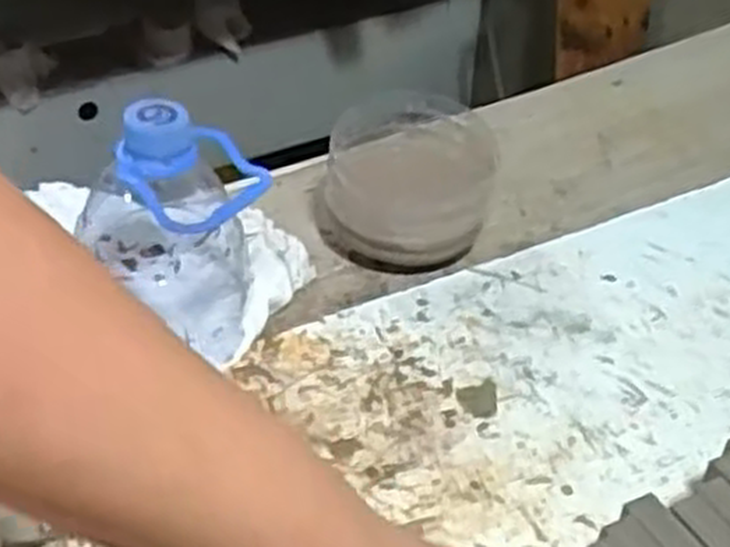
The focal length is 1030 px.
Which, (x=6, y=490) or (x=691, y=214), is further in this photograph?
(x=691, y=214)

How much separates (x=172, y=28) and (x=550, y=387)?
3.915 ft

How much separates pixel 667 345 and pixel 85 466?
428 millimetres

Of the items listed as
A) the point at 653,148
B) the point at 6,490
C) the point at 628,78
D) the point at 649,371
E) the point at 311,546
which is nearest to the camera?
the point at 6,490

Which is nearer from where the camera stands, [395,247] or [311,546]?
[311,546]

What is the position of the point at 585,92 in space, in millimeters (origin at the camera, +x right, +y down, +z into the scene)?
(173, -142, 811)

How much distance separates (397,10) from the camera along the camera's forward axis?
1.767 m

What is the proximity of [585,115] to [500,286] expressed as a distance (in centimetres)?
23.2

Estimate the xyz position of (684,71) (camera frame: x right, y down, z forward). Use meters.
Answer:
(0.255, -0.161, 0.824)

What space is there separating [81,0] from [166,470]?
1421 mm

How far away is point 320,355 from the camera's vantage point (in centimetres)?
55.2

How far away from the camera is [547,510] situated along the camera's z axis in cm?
47.9

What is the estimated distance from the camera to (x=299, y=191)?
679 millimetres

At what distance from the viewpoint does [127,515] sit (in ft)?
0.715

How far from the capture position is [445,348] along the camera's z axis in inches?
22.00

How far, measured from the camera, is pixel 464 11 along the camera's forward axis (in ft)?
5.846

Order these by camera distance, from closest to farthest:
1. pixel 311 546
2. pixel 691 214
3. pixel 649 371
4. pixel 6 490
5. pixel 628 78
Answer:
pixel 6 490
pixel 311 546
pixel 649 371
pixel 691 214
pixel 628 78

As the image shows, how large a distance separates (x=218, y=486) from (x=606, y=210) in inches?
19.92

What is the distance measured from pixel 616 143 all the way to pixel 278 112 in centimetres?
102.2

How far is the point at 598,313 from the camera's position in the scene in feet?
1.918

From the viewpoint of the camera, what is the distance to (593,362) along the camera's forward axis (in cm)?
55.4

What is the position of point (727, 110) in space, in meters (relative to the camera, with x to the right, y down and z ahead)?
(0.274, -0.123, 0.779)

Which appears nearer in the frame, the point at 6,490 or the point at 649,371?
the point at 6,490
